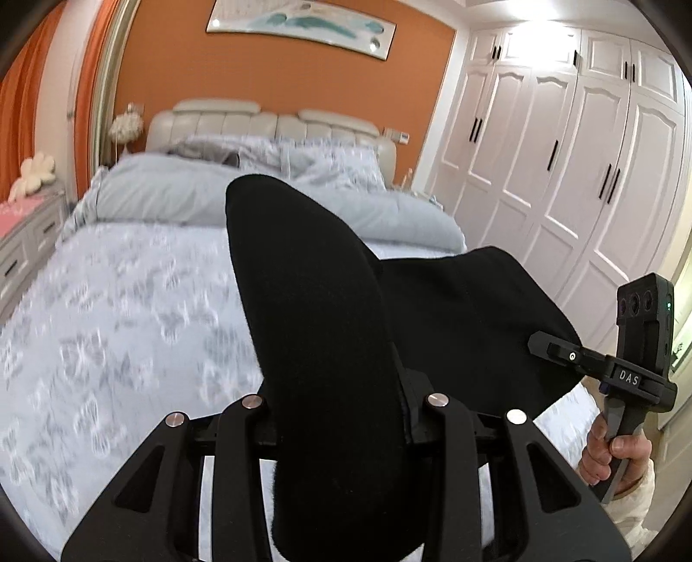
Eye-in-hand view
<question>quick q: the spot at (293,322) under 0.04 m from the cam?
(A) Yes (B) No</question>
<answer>(B) No</answer>
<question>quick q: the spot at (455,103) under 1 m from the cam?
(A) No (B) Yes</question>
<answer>(A) No</answer>
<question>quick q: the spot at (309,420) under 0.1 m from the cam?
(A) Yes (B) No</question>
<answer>(A) Yes</answer>
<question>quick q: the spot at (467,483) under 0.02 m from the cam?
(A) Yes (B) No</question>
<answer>(B) No</answer>
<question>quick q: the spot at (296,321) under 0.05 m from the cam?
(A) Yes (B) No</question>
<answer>(B) No</answer>
